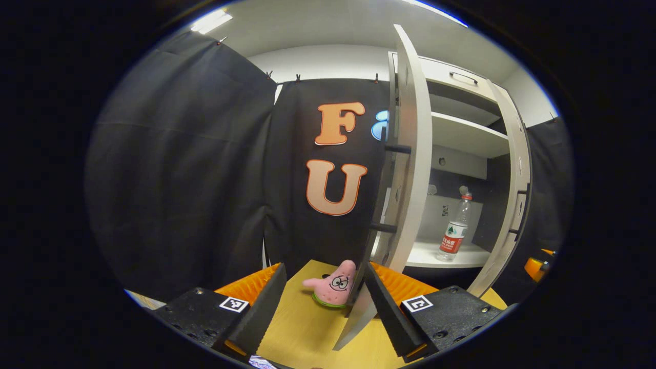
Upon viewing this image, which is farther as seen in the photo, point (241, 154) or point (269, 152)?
point (269, 152)

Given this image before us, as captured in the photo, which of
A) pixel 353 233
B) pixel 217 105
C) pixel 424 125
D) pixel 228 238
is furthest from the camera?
pixel 353 233

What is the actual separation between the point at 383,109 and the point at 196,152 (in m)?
0.902

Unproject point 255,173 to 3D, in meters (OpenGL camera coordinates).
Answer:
(-0.353, 0.076, -0.755)

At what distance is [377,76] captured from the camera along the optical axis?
78.7cm

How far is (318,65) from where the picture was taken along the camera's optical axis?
0.870 metres

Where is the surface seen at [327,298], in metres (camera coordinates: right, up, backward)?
(0.001, -0.440, -0.450)

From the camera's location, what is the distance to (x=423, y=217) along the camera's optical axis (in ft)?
1.847

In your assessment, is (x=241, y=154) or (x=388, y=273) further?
(x=241, y=154)

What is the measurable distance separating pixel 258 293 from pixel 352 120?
857mm

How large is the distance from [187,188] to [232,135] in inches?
13.21

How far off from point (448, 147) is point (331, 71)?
0.913 meters

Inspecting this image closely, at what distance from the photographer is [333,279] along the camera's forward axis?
49.4 centimetres

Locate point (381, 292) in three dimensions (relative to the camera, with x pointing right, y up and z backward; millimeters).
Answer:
(37, -81, -85)

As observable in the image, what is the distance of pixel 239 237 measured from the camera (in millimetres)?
684

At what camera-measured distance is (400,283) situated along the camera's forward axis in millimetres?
93

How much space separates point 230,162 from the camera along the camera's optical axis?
2.054 ft

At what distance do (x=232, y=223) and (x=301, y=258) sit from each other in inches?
17.31

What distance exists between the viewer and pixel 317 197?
2.670ft

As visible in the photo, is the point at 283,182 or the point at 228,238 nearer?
the point at 228,238

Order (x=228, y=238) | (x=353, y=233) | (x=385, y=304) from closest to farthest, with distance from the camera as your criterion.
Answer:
(x=385, y=304) < (x=228, y=238) < (x=353, y=233)

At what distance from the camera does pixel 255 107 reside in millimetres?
714

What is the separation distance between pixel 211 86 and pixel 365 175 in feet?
2.877
